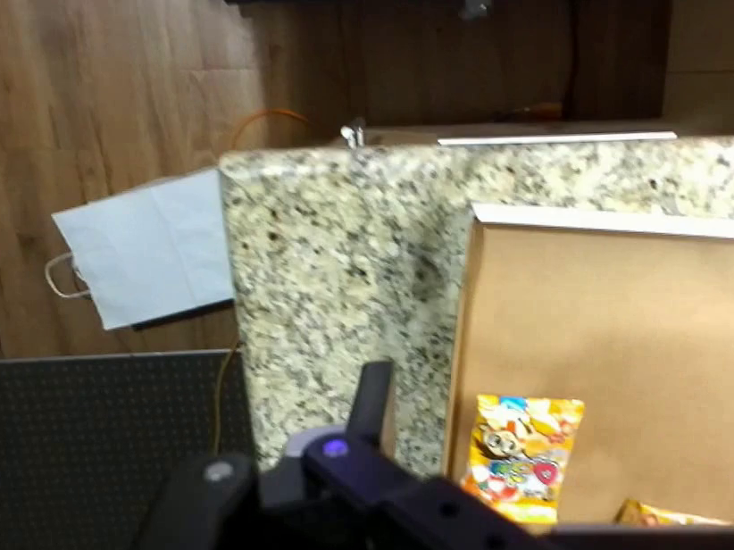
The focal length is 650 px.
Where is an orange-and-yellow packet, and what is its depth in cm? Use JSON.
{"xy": [524, 431], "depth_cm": 53.0}
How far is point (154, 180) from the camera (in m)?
1.295
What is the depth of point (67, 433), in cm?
146.6
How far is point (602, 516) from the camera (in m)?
0.586
